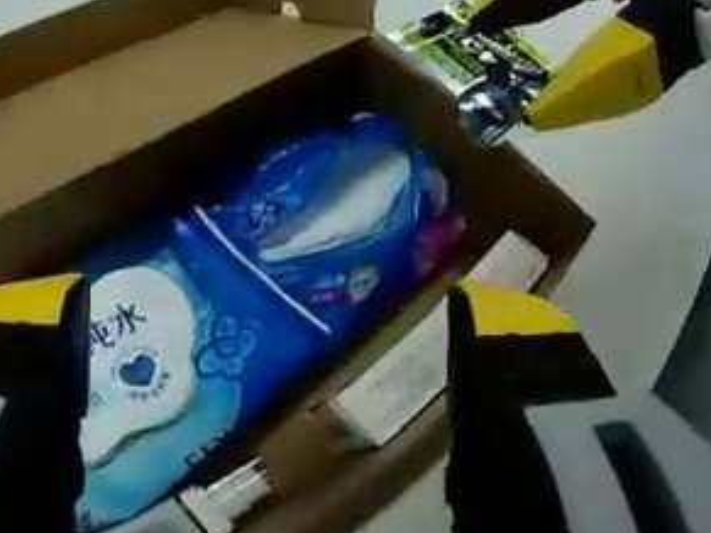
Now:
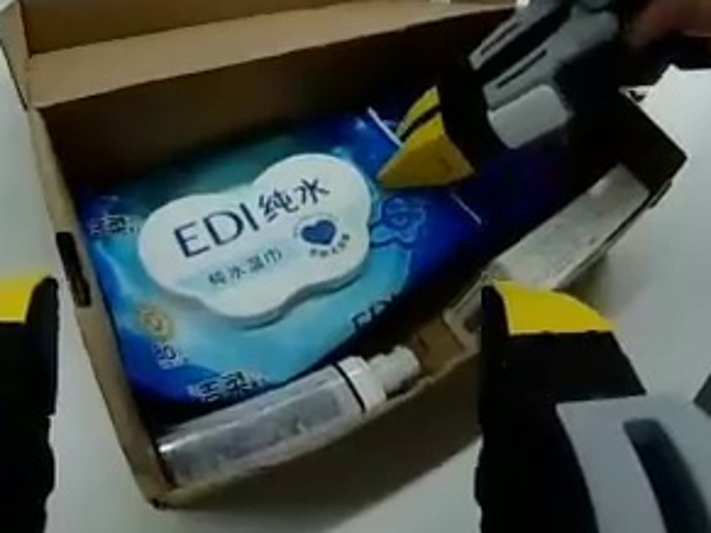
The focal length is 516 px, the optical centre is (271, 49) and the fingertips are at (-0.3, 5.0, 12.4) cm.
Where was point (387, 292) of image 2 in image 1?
[218, 428]
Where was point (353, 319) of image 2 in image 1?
[184, 459]
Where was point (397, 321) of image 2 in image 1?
[234, 451]
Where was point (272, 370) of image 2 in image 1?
[114, 508]
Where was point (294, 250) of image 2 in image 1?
[113, 394]
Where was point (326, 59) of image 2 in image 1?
[137, 155]
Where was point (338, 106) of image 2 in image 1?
[160, 200]
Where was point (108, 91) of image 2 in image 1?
out of view
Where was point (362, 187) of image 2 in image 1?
[185, 307]
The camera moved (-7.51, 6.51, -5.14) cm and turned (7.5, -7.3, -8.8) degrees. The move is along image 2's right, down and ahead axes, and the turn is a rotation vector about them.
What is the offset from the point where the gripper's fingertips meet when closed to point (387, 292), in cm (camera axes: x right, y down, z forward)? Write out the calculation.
Match in image 1: (218, 428)
Lens distortion: too large to triangulate
Estimated depth: about 19.8 cm
Right of the camera: about 4.9 cm
Down from the camera: about 10.3 cm
Offset = (right, down, depth) - fingertips = (4.9, 10.3, 19.8) - (-0.3, 5.0, 12.4) = (5.2, 5.3, 7.4) cm
Between the fingers? no
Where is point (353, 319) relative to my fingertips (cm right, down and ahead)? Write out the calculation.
Match in image 1: (184, 459)
Lens distortion: too large to triangulate
Estimated depth: about 18.9 cm
Right of the camera: about 3.4 cm
Down from the camera: about 11.0 cm
Offset = (right, down, depth) - fingertips = (3.4, 11.0, 18.9) - (-0.3, 5.0, 12.4) = (3.7, 6.0, 6.5) cm
Between the fingers? no
